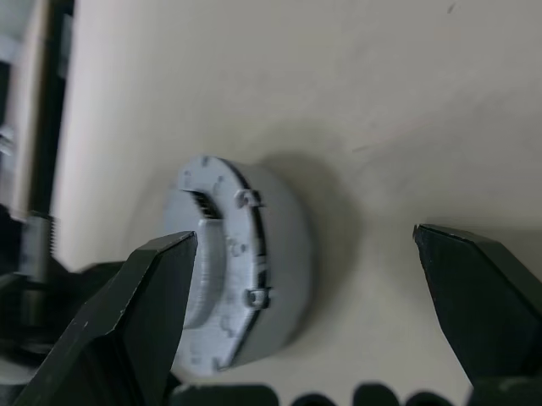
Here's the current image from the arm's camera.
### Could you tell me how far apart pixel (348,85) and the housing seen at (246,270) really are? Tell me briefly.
The distance from pixel (348,85) to the housing seen at (246,270) is 3.0 in.

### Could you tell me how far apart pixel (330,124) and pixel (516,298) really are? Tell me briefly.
The distance from pixel (330,124) to pixel (516,298) is 3.3 in.

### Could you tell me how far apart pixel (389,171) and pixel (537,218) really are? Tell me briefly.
The distance from pixel (389,171) to pixel (537,218) is 1.6 in.

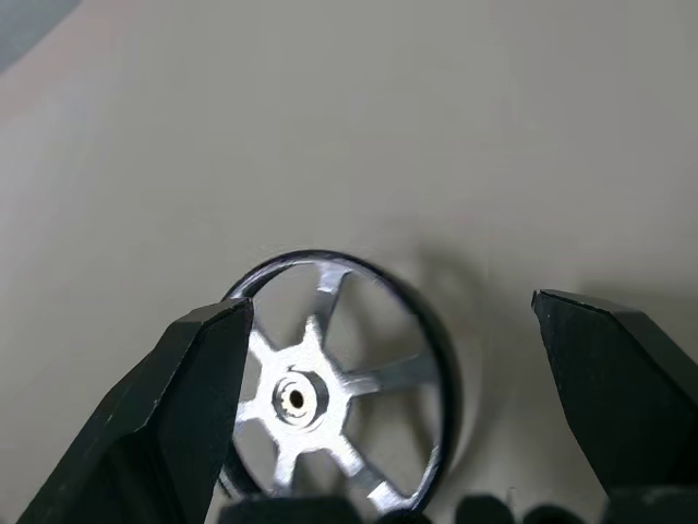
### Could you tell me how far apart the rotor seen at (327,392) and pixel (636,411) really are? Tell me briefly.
The distance from the rotor seen at (327,392) to pixel (636,411) is 2.8 in.

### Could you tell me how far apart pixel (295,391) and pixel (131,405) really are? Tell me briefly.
The distance from pixel (295,391) to pixel (131,405) is 2.4 in.

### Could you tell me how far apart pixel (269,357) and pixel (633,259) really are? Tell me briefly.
The distance from pixel (269,357) to pixel (633,259) is 4.0 in.

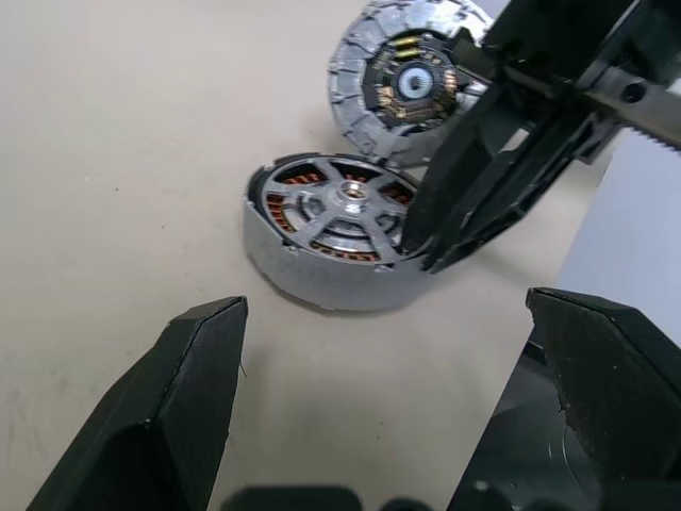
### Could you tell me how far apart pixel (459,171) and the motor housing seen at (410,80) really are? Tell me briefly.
The distance from pixel (459,171) to the motor housing seen at (410,80) is 2.4 in.

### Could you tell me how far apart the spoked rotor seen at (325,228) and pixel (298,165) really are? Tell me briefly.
The distance from the spoked rotor seen at (325,228) to pixel (298,165) is 1.5 in.

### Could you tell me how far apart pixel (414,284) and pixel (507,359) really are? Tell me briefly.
The distance from pixel (414,284) to pixel (507,359) is 1.9 in.

